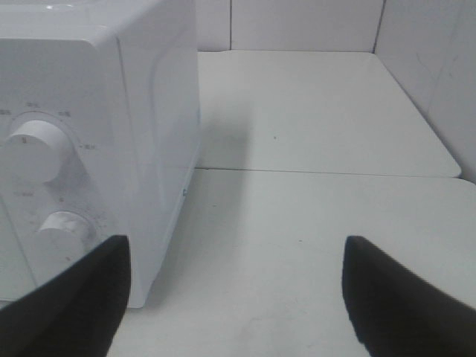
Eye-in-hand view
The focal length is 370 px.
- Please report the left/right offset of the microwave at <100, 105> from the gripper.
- Approximately 8.2 cm to the left.
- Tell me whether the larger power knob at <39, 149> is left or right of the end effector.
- My answer: left.
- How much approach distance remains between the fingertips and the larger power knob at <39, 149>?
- Around 11.8 cm forward.
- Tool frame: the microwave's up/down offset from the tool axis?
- Go 2.4 cm up.
